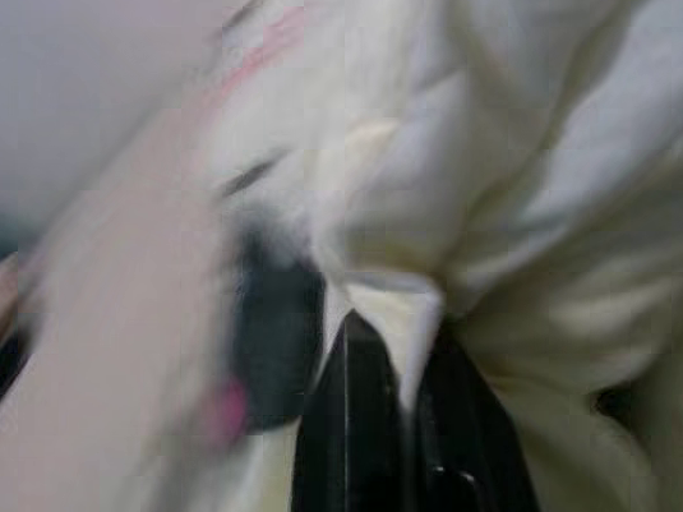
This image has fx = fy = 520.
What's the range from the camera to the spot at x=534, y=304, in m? About 0.095 meters
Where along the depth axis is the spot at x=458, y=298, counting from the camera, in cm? About 8.8 centimeters
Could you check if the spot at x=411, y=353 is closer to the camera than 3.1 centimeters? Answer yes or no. No
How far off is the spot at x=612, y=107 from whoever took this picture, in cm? About 7.8 centimeters
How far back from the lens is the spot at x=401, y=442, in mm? About 76 millimeters
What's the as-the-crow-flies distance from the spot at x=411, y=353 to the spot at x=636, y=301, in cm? About 4.8 centimeters
